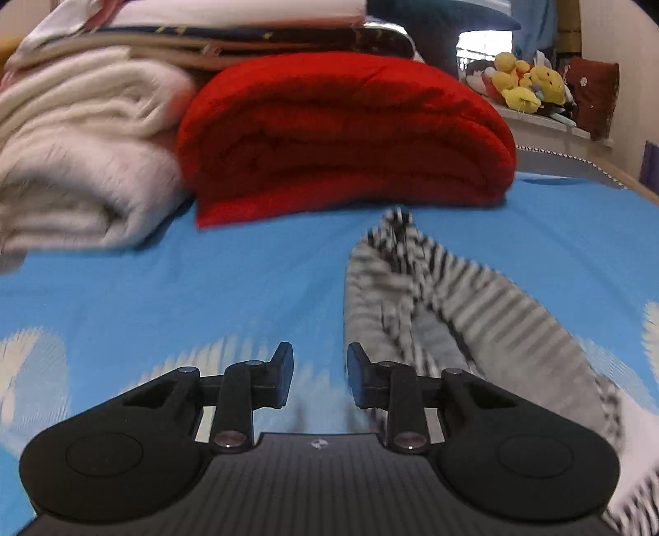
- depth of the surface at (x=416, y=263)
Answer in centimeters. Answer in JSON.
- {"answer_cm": 29.9}
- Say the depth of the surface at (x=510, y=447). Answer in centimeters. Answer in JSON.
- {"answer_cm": 5.0}
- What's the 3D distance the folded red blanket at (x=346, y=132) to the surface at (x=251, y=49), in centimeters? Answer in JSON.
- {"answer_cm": 23.6}
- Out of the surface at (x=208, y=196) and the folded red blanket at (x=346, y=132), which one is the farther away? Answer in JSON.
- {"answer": "surface at (x=208, y=196)"}
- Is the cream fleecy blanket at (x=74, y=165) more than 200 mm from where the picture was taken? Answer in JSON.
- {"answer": true}
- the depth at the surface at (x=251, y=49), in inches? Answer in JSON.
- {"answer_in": 15.7}
